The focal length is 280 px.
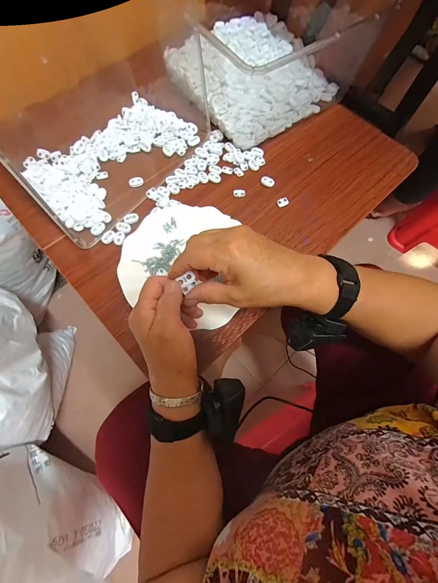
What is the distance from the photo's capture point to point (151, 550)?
28.0 cm

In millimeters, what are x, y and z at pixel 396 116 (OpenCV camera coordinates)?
(356, -352, 564)

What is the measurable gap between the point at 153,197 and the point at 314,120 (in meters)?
0.330

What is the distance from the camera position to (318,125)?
1.655 ft

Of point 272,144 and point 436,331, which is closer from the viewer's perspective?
point 436,331

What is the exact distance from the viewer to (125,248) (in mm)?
383

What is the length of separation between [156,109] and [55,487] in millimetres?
767

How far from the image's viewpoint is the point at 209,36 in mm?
362

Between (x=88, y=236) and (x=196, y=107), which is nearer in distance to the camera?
(x=88, y=236)

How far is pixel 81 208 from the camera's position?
1.340 ft

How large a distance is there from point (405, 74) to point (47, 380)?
981 mm

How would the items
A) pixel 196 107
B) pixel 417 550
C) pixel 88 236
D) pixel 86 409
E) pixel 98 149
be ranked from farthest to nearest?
pixel 86 409, pixel 196 107, pixel 98 149, pixel 88 236, pixel 417 550

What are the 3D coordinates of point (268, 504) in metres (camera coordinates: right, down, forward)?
(0.046, 0.198, 0.256)

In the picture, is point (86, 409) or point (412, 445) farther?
point (86, 409)

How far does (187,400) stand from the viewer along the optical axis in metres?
0.264

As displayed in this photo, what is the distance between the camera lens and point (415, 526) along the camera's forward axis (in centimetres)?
18.0

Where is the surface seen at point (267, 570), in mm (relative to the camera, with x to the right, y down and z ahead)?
(37, 211, 206)

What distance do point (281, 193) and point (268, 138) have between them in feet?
0.369

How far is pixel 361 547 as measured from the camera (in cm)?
18.9

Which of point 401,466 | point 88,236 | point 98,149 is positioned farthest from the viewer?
point 98,149

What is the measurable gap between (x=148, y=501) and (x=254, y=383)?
2.021 ft

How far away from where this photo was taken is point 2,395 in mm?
544

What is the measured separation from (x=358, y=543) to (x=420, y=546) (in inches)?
1.57
